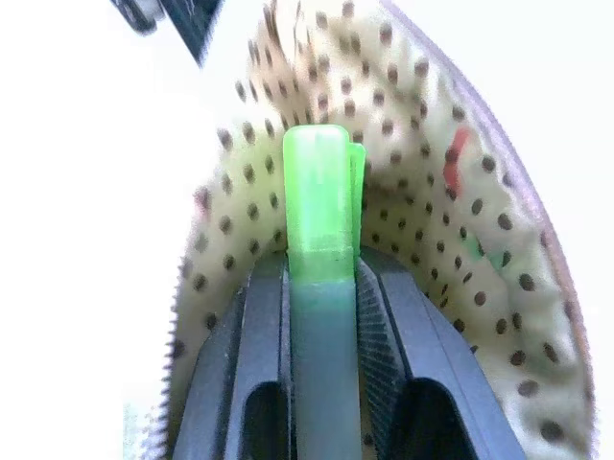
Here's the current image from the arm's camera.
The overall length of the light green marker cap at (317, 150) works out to 3.5 centimetres.
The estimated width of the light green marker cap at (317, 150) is 1.5 centimetres.
